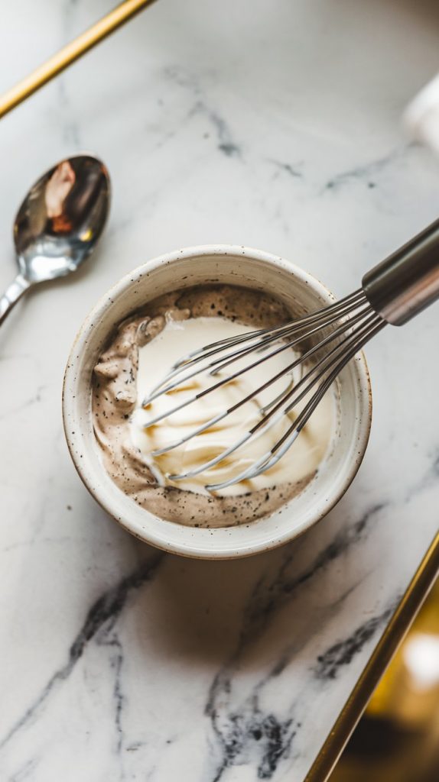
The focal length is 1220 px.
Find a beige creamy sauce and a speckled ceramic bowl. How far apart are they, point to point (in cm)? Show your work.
Beige creamy sauce: at (151, 365), depth ≈ 46.5 cm
Speckled ceramic bowl: at (184, 278), depth ≈ 46.9 cm
Gap in the image plane ≈ 3.6 cm
Depth gap = 46.9 − 46.5 = 0.4 cm
Straight-line distance = √(gap in the image plane² + depth gap²) = √(3.6² + 0.4²) = 3.6 cm
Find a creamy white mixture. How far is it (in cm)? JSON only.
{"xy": [215, 404], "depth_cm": 46.0}
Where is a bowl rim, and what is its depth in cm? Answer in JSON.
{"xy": [125, 518], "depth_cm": 44.2}
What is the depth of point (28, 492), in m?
0.492
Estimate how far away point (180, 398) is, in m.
0.460
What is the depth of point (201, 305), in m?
0.476
